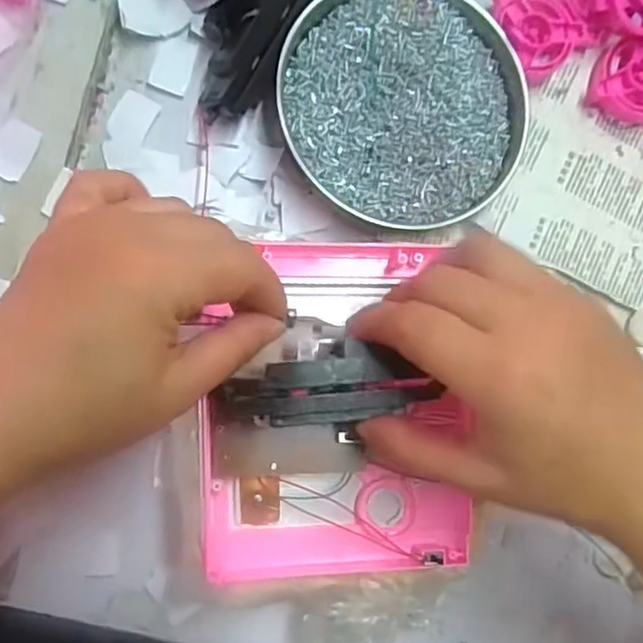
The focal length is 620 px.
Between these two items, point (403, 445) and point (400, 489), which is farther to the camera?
point (400, 489)

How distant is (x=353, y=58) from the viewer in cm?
35.3

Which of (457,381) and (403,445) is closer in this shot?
(457,381)

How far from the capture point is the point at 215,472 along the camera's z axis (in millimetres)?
291

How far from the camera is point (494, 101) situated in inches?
14.47

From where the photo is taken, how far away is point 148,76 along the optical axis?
0.350 metres

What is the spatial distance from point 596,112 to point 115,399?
338mm

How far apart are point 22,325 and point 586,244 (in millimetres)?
315

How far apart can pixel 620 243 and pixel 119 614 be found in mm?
356

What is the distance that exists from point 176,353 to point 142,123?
17.5 cm

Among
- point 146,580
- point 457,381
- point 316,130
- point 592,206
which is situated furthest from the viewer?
point 592,206

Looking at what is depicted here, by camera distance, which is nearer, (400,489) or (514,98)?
(400,489)

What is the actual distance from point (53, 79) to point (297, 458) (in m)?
0.228

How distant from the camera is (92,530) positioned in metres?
0.316

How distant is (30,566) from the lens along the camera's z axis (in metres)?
0.308

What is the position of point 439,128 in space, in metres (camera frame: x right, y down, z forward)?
(0.064, -0.104, 0.354)

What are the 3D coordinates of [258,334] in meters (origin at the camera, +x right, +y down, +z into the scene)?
(-0.025, 0.006, 0.251)

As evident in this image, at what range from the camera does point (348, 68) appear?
354 mm

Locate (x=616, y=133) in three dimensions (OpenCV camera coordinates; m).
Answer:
(0.178, -0.112, 0.395)

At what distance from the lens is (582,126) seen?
0.391 metres

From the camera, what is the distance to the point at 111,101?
1.131 feet

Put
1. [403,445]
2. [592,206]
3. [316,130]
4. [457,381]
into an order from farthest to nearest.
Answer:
[592,206], [316,130], [403,445], [457,381]

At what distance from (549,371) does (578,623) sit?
0.231 meters
